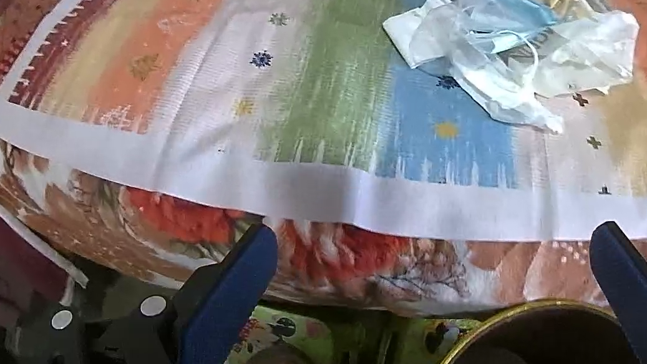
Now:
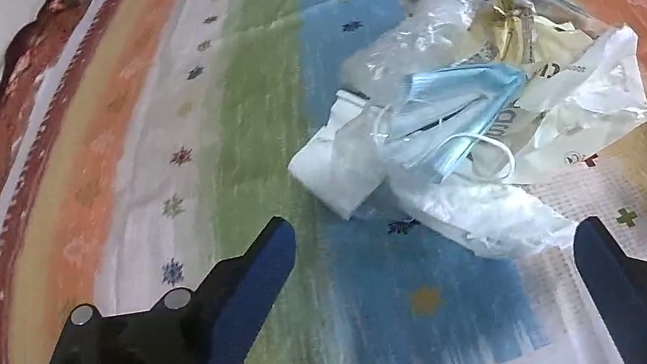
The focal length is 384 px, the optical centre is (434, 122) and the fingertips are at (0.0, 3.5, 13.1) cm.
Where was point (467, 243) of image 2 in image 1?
[487, 105]
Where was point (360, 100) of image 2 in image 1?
[449, 1]
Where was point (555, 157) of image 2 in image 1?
[561, 78]
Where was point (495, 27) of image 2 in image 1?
out of view
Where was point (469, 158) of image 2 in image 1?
[510, 54]
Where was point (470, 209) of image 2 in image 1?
[497, 89]
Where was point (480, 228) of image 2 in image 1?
[500, 99]
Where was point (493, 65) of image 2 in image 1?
[545, 8]
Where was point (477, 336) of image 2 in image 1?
[473, 163]
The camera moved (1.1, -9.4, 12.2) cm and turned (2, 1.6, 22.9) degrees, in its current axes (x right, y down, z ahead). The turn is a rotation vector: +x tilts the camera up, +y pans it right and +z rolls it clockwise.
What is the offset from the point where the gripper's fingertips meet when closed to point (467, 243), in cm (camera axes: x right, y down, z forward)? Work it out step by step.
In image 1: (487, 105)
Lens distortion: small
Corrected for the turn = (487, 105) rotated by (-2, -1.6, -22.9) degrees = (468, 101)
Disparity in y = 101 - 243 = -142 px
Pixels from centre = 101 - 122 = -21 px
Depth = (focal length * move down - pixels from centre * move ahead) / disparity = (384 * (-9.4) - (-21) * 12.2) / (-142) = (-3609.6 - (-256.2)) / (-142) = -3353.4 / (-142) = 23.6 cm
Right of the camera ~ 2.1 cm
Down from the camera ~ 7.7 cm
Offset = (right, down, depth) - fingertips = (2.1, 7.7, 23.6) - (0.0, 3.5, 13.1) = (2.1, 4.2, 10.5) cm
If I closed now, would that point be between the fingertips? no
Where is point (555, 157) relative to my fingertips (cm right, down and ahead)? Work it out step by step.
In image 1: (561, 78)
Lens distortion: small
Corrected for the turn = (561, 78) rotated by (-2, -1.6, -22.9) degrees = (525, 48)
Disparity in y = 48 - 157 = -109 px
Pixels from centre = 48 - 122 = -74 px
Depth = (focal length * move down - pixels from centre * move ahead) / disparity = (384 * (-9.4) - (-74) * 12.2) / (-109) = (-3609.6 - (-902.8)) / (-109) = -2706.8 / (-109) = 24.8 cm
Right of the camera ~ 8.2 cm
Down from the camera ~ 2.3 cm
Offset = (right, down, depth) - fingertips = (8.2, 2.3, 24.8) - (0.0, 3.5, 13.1) = (8.2, -1.2, 11.7) cm
If I closed now, would that point be between the fingertips? no
